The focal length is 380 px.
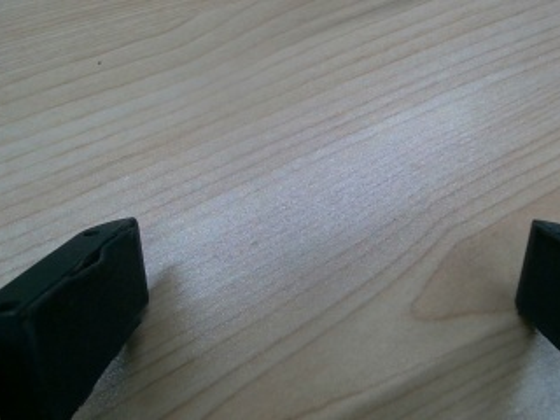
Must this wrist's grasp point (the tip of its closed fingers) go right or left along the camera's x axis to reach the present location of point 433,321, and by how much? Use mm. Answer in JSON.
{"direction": "right", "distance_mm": 25}

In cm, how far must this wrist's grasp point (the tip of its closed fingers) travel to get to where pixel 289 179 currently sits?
1.9

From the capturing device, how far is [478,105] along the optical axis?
12.4 centimetres

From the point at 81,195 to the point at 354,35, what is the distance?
0.354ft

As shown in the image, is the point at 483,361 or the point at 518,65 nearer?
the point at 483,361

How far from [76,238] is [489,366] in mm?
98

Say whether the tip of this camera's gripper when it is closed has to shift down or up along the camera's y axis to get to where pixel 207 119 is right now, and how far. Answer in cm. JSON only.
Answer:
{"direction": "up", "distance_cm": 3.6}

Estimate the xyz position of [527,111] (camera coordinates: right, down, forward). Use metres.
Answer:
(0.083, -0.033, 0.123)

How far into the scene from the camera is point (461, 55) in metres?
0.13

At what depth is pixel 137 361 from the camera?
9.2 cm

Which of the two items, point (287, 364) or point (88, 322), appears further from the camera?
point (287, 364)

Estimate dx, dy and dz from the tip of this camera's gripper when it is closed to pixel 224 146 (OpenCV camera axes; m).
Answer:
(-0.031, -0.026, 0.006)

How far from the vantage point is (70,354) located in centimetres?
6.4

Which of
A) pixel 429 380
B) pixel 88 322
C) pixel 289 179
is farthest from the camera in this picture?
pixel 289 179

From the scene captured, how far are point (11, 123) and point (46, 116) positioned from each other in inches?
0.43

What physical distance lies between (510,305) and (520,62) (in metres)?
0.09

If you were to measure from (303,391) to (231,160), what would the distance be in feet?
0.22

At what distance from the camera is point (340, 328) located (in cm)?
9.5

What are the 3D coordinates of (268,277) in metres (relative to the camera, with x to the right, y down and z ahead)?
(-0.003, 0.018, 0.101)

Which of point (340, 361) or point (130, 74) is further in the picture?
point (130, 74)

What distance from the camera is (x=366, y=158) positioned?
0.12 m

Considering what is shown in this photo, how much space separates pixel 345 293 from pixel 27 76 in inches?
5.08

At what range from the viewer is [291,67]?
0.434ft

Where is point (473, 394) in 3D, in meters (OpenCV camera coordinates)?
(0.045, 0.043, 0.087)

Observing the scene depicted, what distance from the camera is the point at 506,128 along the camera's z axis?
0.12 metres

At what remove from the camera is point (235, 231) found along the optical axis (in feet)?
0.35

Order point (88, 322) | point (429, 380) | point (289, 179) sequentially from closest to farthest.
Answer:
1. point (88, 322)
2. point (429, 380)
3. point (289, 179)
